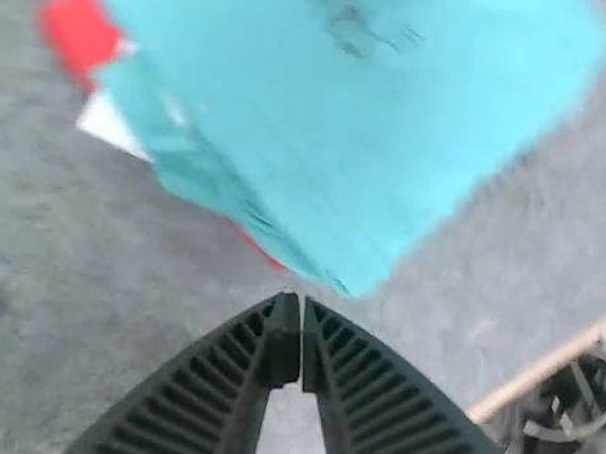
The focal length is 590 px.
- the surface at (233, 187)/the surface at (559, 257) closer to camera: The surface at (233, 187).
- the surface at (152, 424) observed depth: 3.6 inches.
- camera-to-surface at (554, 41) distance: 8.5 inches.
